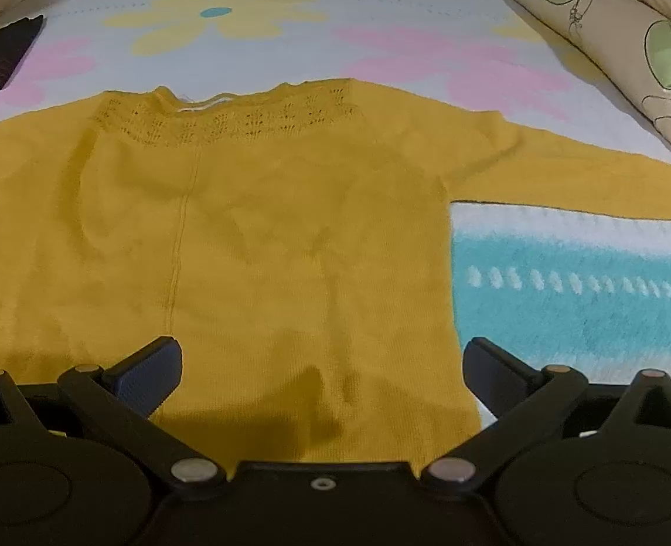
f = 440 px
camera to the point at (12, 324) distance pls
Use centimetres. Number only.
23.6

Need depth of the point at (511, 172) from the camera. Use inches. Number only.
13.9

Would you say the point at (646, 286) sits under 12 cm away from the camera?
No.

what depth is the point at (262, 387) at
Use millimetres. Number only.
231

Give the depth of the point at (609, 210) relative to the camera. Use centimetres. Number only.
34.2

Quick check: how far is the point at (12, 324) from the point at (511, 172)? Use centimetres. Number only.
40.8

